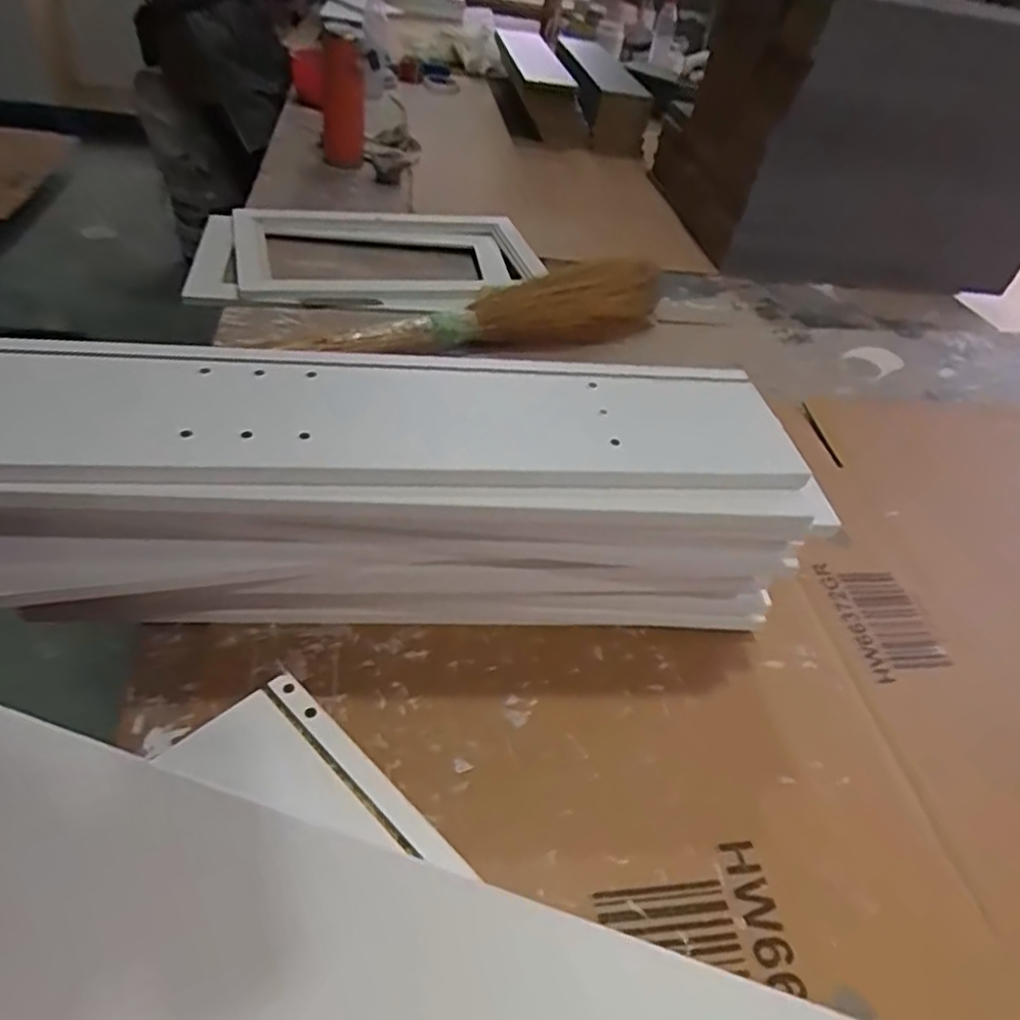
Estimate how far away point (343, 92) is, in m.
1.266
